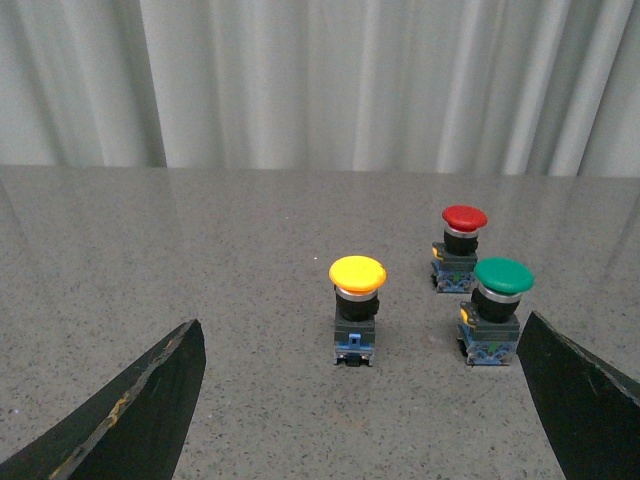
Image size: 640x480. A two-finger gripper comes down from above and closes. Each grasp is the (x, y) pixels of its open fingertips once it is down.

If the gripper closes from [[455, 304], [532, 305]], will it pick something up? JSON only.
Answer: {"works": true}

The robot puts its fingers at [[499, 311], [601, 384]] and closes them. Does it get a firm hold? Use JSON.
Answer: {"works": false, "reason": "finger_hits_object"}

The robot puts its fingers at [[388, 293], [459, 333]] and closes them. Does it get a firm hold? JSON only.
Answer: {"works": false, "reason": "finger_hits_object"}

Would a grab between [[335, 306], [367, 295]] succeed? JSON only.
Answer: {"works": false, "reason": "too_narrow"}

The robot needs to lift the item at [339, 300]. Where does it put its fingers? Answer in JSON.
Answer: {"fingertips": [[313, 303], [398, 309]]}

